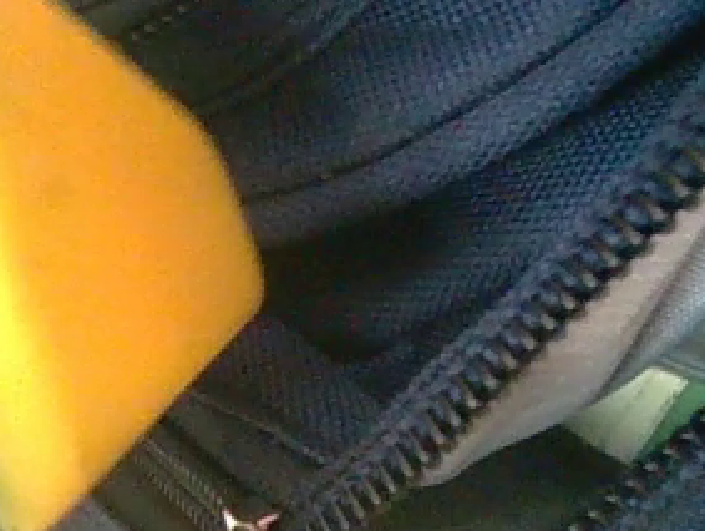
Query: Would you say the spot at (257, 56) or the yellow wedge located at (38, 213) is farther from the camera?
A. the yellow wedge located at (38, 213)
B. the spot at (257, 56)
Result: B
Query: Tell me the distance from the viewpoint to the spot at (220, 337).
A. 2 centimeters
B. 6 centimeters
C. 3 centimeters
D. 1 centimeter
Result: B
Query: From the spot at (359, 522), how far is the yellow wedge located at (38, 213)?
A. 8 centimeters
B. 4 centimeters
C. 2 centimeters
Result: B
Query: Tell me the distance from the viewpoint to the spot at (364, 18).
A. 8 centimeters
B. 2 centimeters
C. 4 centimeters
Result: A
